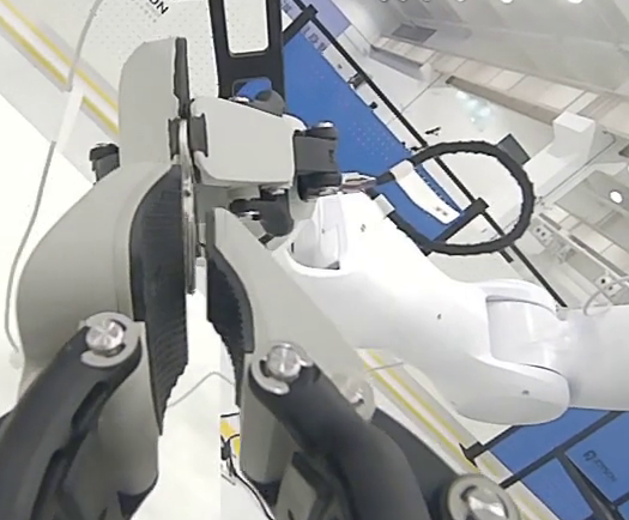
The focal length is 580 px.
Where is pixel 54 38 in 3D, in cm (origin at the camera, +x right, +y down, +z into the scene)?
(-141.3, -121.7, 288.4)

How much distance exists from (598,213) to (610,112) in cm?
108.1

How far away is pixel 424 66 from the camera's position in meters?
6.842

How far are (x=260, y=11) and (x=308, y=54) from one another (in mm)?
2985

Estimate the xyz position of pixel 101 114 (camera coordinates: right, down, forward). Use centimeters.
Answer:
(-119.2, -82.1, 304.9)

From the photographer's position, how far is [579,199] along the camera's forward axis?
6.596m

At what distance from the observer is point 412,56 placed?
6.864 m

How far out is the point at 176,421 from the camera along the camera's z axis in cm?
51.9

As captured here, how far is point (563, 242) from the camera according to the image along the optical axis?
6.225 m

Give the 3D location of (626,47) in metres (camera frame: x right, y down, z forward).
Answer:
(3.078, -2.114, 6.061)

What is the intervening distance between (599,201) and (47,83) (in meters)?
5.836

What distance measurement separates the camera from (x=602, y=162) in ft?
21.009

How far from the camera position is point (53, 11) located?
281.5 centimetres

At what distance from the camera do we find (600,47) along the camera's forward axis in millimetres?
6170

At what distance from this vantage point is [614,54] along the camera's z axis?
20.064 feet
